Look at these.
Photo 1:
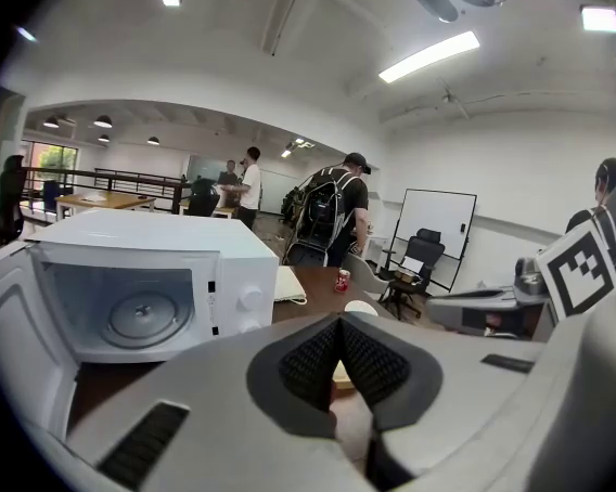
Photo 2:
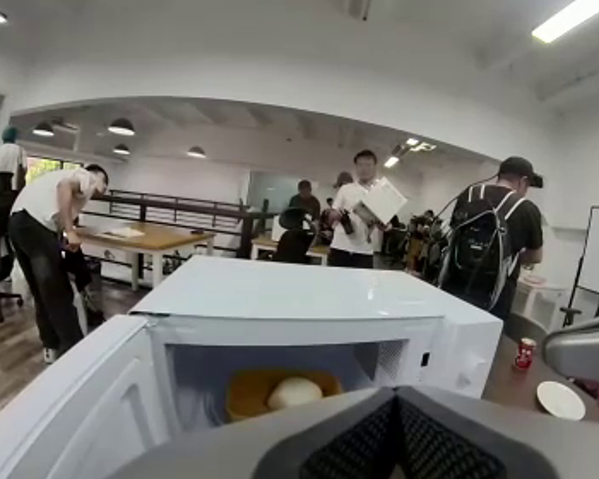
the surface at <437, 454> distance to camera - 0.2 feet.
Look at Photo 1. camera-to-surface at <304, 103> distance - 6.4 feet.
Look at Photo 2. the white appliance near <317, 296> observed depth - 1.0 feet.
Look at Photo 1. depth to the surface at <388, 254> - 6.2 feet.
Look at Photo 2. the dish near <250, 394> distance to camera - 1.2 feet.
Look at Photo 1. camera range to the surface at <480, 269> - 4.6 feet.
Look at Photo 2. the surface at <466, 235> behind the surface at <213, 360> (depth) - 1.7 feet.
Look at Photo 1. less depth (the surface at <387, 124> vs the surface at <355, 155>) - The surface at <355, 155>.
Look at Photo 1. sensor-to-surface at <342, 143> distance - 7.9 feet.
